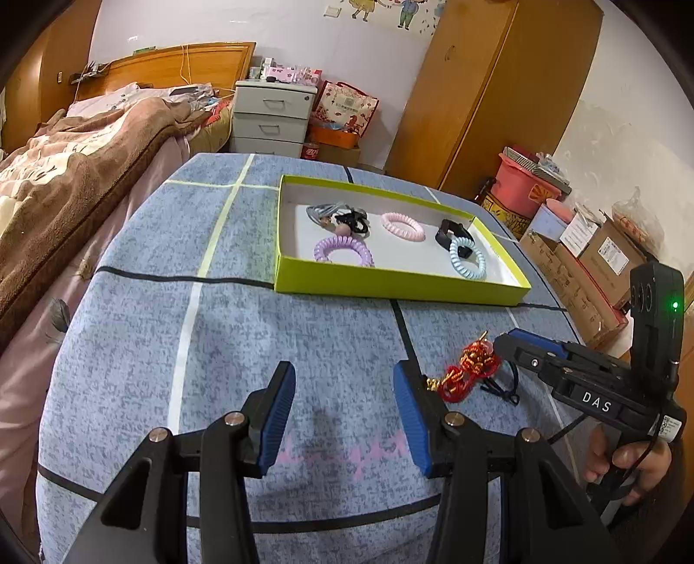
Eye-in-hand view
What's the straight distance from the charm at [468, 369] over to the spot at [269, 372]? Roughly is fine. 141 mm
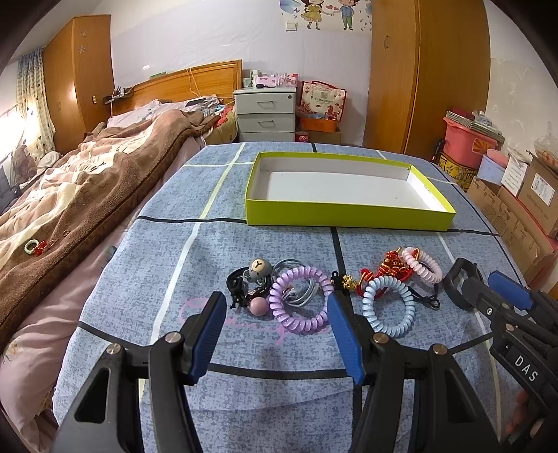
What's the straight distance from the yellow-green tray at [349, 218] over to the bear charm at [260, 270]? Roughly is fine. 115 mm
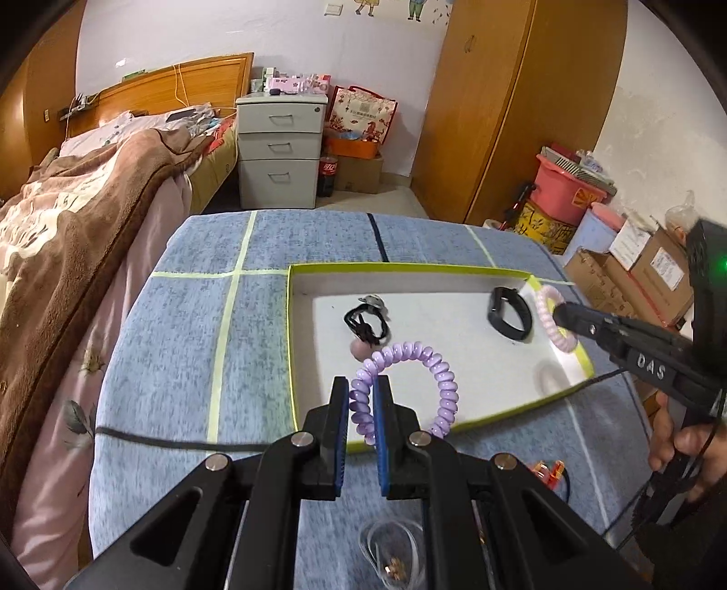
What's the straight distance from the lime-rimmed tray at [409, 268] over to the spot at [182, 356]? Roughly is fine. 213 mm
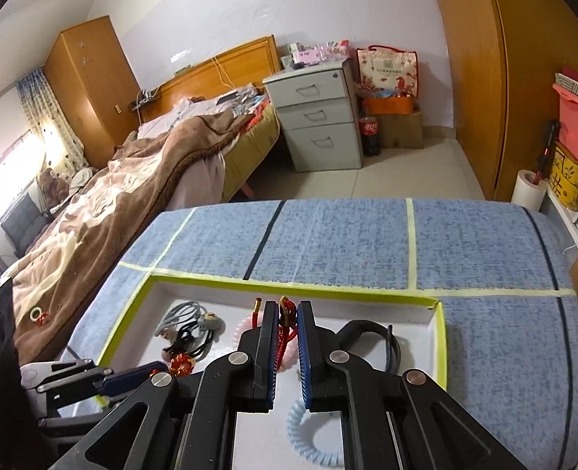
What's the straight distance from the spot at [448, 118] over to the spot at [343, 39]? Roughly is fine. 813 mm
